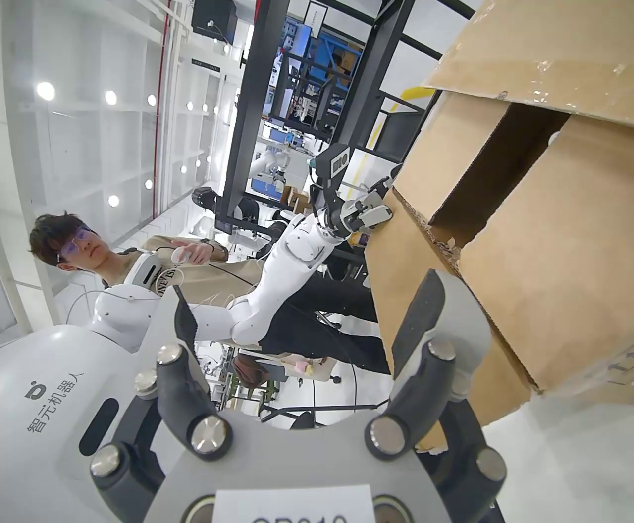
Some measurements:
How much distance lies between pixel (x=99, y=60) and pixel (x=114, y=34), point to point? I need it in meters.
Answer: ~0.437 m
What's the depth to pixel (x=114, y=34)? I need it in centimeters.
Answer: Estimated at 297.7 cm.
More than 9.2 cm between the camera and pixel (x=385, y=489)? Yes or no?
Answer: no
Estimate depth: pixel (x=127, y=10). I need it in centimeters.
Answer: Its depth is about 291.6 cm.
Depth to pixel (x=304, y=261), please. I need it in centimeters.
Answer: The camera is 52.5 cm from pixel (x=304, y=261).
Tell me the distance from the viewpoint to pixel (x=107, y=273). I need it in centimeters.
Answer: It's 87.5 cm away.
